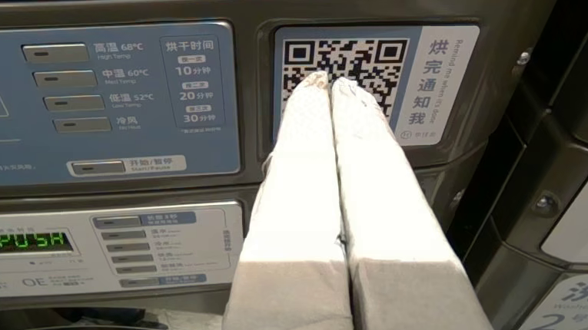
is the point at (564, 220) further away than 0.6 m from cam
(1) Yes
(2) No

(2) No

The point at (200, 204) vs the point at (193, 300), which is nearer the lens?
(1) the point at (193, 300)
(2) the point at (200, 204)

(2) the point at (200, 204)

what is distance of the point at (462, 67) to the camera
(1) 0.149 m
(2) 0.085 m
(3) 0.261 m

(3) 0.261 m

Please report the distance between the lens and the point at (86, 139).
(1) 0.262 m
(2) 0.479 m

(1) 0.262 m

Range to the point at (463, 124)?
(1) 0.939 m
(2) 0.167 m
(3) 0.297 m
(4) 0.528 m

(3) 0.297 m

